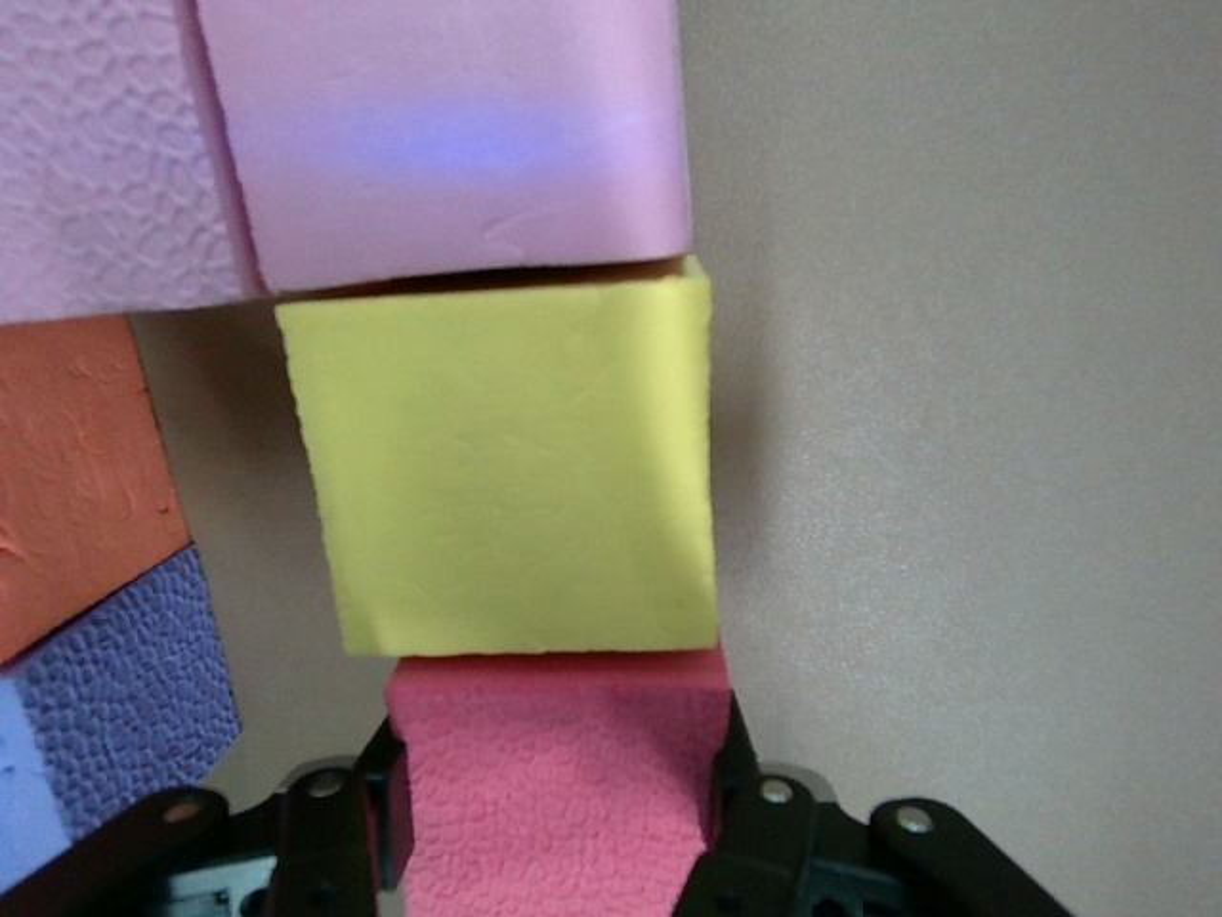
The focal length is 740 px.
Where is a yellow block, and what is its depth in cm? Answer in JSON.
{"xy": [506, 440], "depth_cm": 11.1}
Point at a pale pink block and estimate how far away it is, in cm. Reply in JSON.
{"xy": [413, 138], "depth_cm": 9.5}
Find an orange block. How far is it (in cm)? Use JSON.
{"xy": [90, 514], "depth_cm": 15.9}
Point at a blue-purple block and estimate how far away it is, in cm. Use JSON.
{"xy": [117, 707], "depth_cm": 16.2}
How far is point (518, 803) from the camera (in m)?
0.131
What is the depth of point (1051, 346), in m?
0.156
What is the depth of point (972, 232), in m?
0.150
